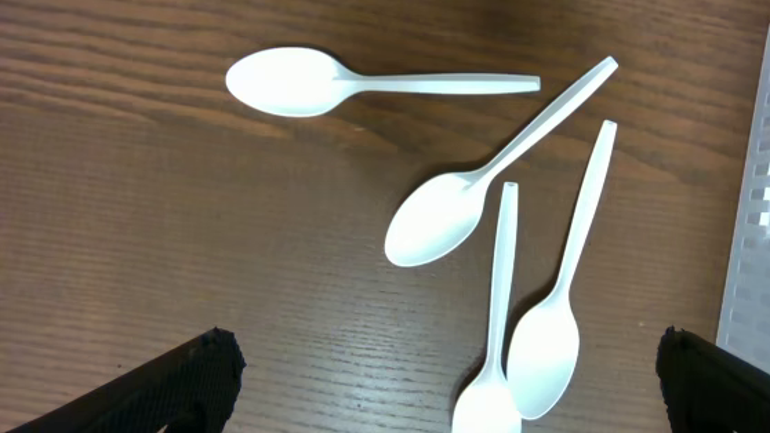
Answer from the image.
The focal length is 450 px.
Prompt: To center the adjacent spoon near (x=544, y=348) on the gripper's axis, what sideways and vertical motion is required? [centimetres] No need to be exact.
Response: 6 to the right; 11 down

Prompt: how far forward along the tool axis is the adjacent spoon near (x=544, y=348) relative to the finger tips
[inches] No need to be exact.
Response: 4

